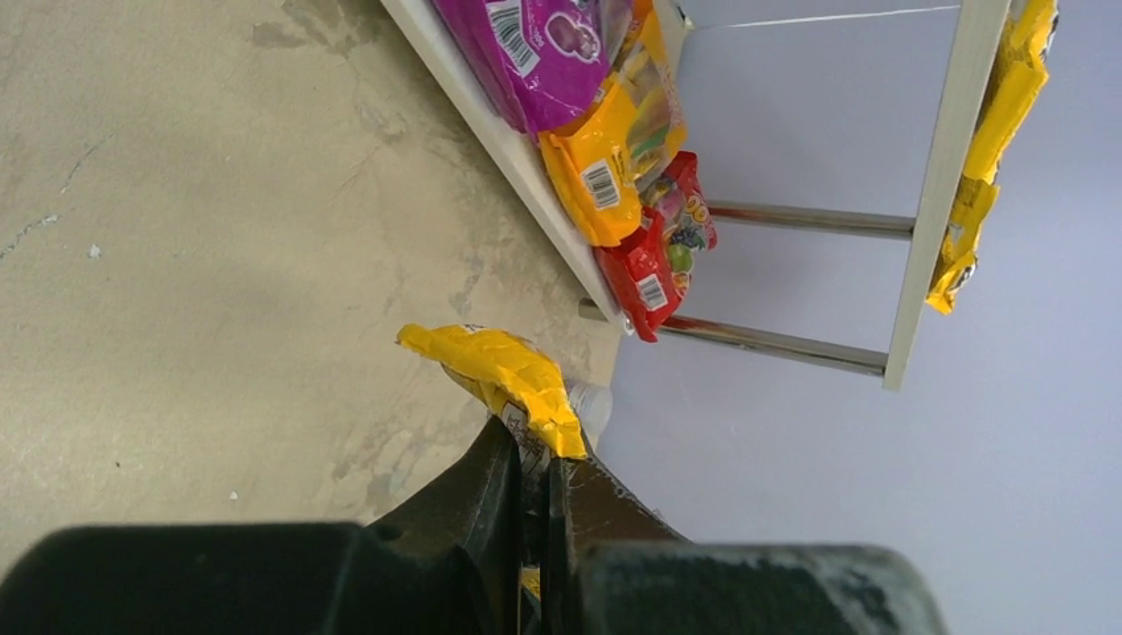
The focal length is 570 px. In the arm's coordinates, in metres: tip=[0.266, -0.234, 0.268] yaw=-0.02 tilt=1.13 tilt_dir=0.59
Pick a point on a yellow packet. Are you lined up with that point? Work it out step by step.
Yellow packet: pixel (500, 369)
Where the gripper would land if lowered vertically: (88, 295)
Offset right in the image ≈ -0.020 m, after correcting for the viewing angle (in raw pixels, the point is right of the landing spot)
Offset up in the image ≈ 0.021 m, after correcting for the viewing angle (in raw pixels, the point is below the landing spot)
Image right, in the arm's axes = (cos(yaw), sin(yaw)) = (cos(-0.02), sin(-0.02)) = (1.000, -0.020)
Image up, in the arm's axes = (-sin(yaw), cos(yaw)) = (0.020, 1.000)
Move = offset right * image right + offset up * image up = -0.020 * (1.000, -0.020) + 0.021 * (0.020, 1.000) = (-0.020, 0.021) m
Target = tip + move = (0.266, -0.234) + (-0.020, 0.021) = (0.246, -0.213) m
Length of the move = sqrt((-0.020)^2 + 0.021^2) = 0.029 m
Lined up (within 0.02 m)? 0.029 >= 0.02, so no
